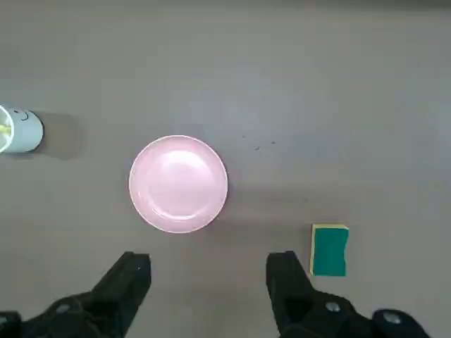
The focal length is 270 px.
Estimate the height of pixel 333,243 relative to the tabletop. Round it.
1 in.
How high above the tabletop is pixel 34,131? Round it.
1 in.
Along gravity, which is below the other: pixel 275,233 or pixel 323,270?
Pixel 275,233.
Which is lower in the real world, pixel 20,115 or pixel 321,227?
Pixel 321,227.
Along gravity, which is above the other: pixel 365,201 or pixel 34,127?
Pixel 34,127.
